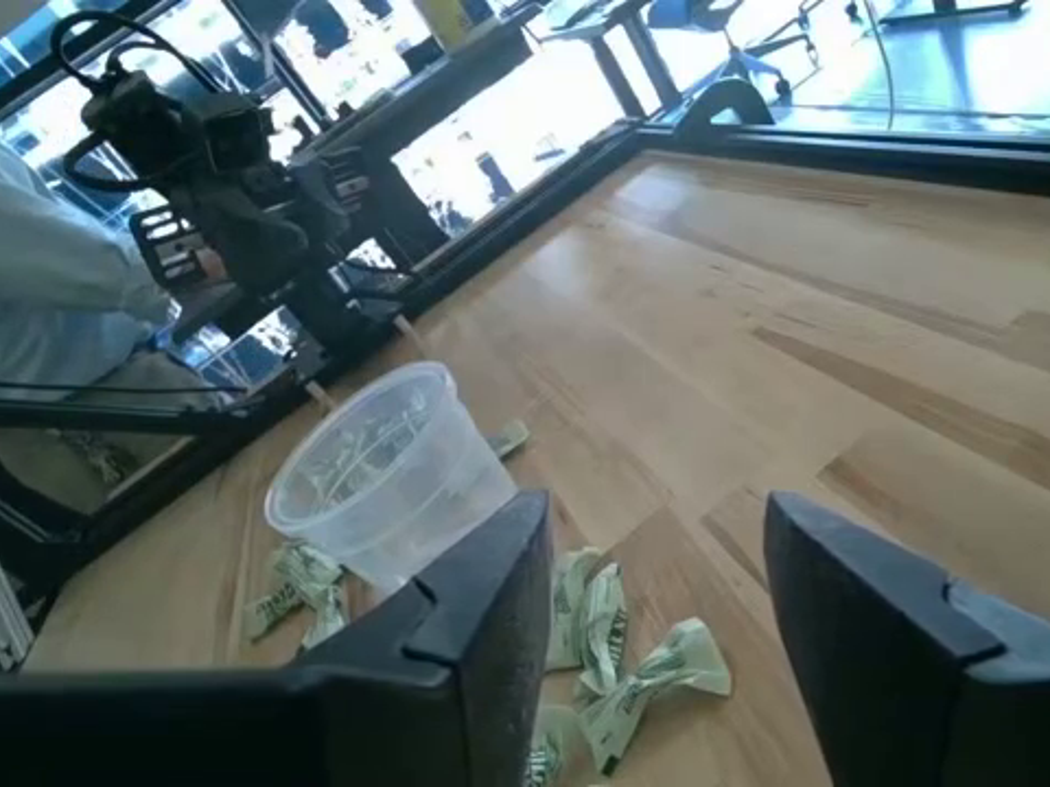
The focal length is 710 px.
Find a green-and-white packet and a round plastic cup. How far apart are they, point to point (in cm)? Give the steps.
Green-and-white packet: at (687, 665), depth ≈ 23.9 cm
Round plastic cup: at (405, 482), depth ≈ 28.3 cm
Difference in the image plane ≈ 12.1 cm
Depth difference = 28.3 - 23.9 = 4.4 cm
Straight-line distance = √(difference in the image plane² + depth difference²) = √(12.1² + 4.4²) = 12.9 cm
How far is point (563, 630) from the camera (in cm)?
29.3
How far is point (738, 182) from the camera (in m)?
0.547
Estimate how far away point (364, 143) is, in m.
1.036
